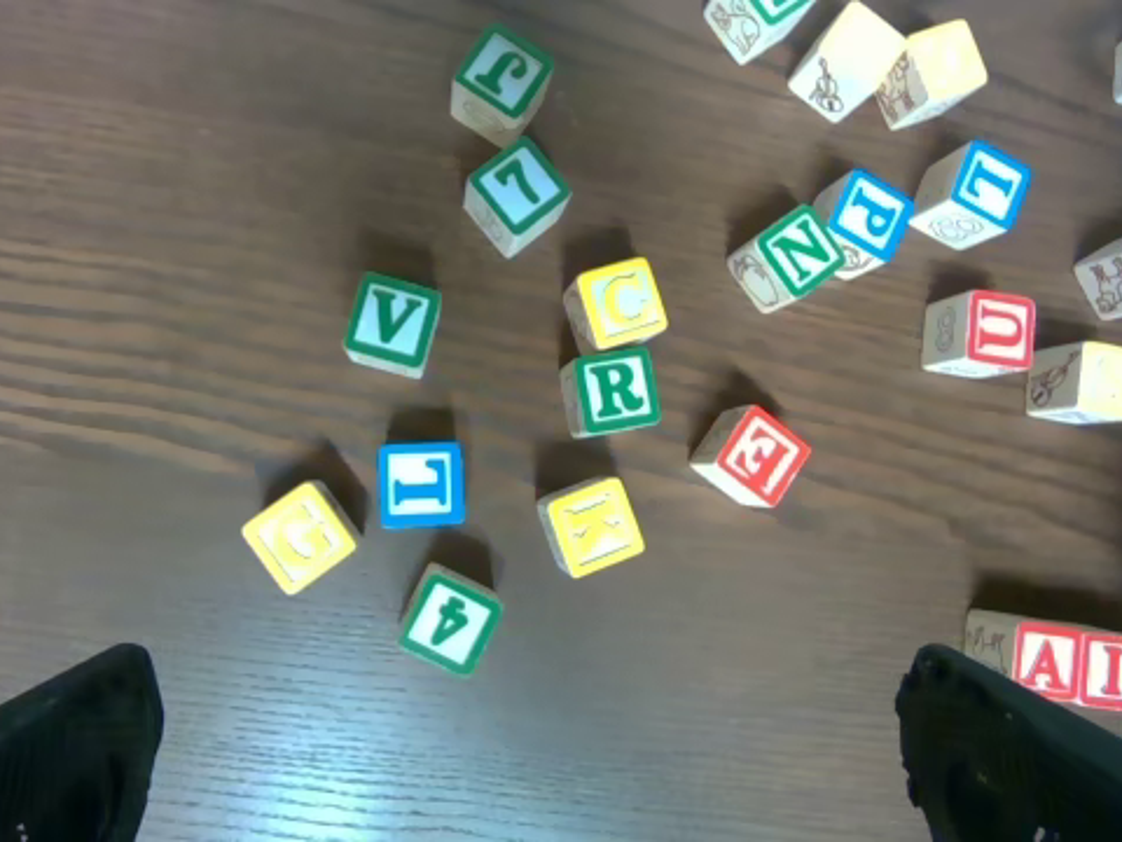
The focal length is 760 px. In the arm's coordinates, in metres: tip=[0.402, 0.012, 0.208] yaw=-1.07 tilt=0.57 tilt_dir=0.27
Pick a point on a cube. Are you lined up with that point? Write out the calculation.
Cube: at (300, 536)
Going straight down, the gripper lands at: (445, 564)
Gap right in the image ≈ -0.052 m
Gap up in the image ≈ 0.009 m
Image right, in the arm's axes = (cos(yaw), sin(yaw)) = (cos(-1.07), sin(-1.07)) = (0.480, -0.877)
Image up, in the arm's axes = (-sin(yaw), cos(yaw)) = (0.877, 0.480)
Move = gap right × image right + gap up × image up = -0.052 × (0.480, -0.877) + 0.009 × (0.877, 0.480) = (-0.017, 0.050) m
Target = tip + move = (0.402, 0.012) + (-0.017, 0.050) = (0.385, 0.062) m
Distance to move = √((-0.017)² + 0.050²) = 0.053 m
Lined up (within 0.02 m)? 0.053 ≥ 0.02, so no
